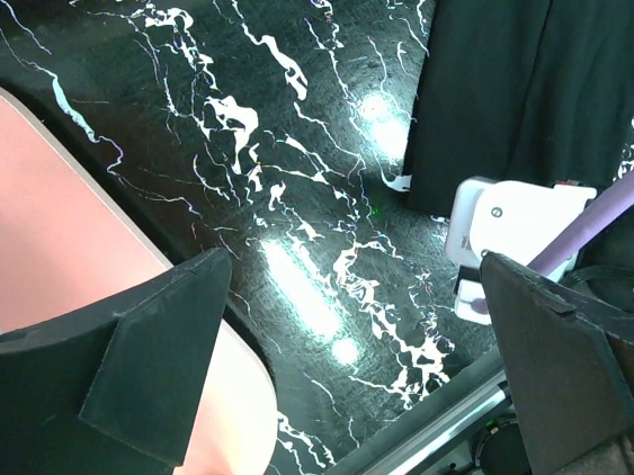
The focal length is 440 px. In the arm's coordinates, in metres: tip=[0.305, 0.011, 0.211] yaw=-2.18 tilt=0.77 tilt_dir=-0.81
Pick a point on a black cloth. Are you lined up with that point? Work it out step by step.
Black cloth: pixel (548, 21)
Spot straight below the gripper: (309, 204)
Gap right in the image ≈ 0.191 m
Gap up in the image ≈ 0.148 m
Image right, in the arm's axes = (cos(yaw), sin(yaw)) = (cos(-2.18), sin(-2.18)) = (-0.572, -0.820)
Image up, in the arm's axes = (-sin(yaw), cos(yaw)) = (0.820, -0.572)
Move = gap right · image right + gap up · image up = 0.191 · (-0.572, -0.820) + 0.148 · (0.820, -0.572) = (0.012, -0.241) m
Target = tip + move = (0.305, 0.011) + (0.012, -0.241) = (0.317, -0.230) m
Distance to move = √(0.012² + (-0.241)²) = 0.241 m
Lined up (within 0.02 m)? 0.241 ≥ 0.02, so no
